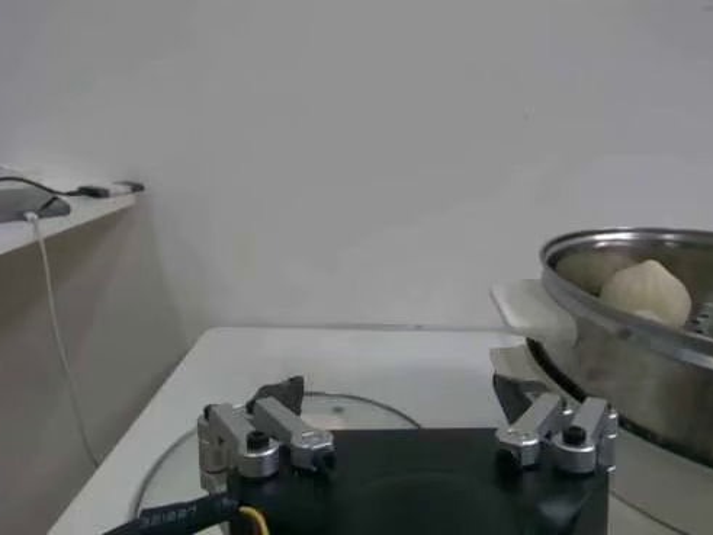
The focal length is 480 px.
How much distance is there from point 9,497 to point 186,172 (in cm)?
72.8

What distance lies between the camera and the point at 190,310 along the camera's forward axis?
2.535 ft

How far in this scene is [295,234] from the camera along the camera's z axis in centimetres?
72.6

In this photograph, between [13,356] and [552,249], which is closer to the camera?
[552,249]

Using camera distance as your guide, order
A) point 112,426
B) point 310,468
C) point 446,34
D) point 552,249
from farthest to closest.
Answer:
point 112,426 → point 446,34 → point 552,249 → point 310,468

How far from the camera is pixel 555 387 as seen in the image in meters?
0.322

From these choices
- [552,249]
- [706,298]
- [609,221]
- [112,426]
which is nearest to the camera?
[552,249]

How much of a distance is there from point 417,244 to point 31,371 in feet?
2.249

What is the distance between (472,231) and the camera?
27.82 inches

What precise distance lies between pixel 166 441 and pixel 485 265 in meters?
0.487

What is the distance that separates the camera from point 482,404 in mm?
554

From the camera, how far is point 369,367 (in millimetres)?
641

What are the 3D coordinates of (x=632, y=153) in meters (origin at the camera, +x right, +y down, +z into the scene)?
(0.387, -0.159, 0.657)

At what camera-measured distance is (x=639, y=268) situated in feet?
1.428

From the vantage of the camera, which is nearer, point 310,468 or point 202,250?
point 310,468

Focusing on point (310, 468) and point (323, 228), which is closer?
point (310, 468)

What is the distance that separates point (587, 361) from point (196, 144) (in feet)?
1.957

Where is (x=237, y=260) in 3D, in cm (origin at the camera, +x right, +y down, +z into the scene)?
(-18.2, -1.0, 74.4)

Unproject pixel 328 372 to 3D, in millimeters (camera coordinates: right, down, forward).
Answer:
(-35, 137, 625)

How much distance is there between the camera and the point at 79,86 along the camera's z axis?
0.686 m

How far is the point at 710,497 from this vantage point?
0.833ft

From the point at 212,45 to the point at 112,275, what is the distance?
0.381 meters

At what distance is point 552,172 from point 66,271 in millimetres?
756
